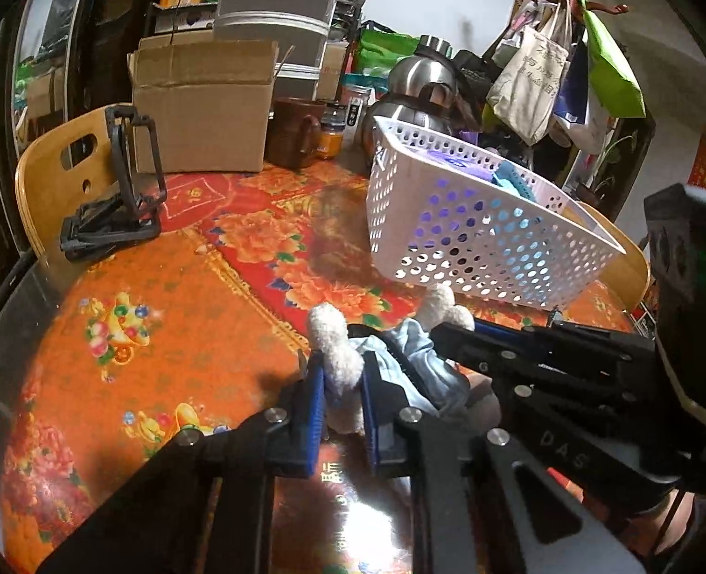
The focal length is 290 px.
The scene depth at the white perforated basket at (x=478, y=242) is 0.21 meters.
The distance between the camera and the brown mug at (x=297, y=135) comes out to 0.38 meters.
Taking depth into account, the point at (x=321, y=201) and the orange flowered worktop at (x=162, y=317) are 0.24 meters apart.
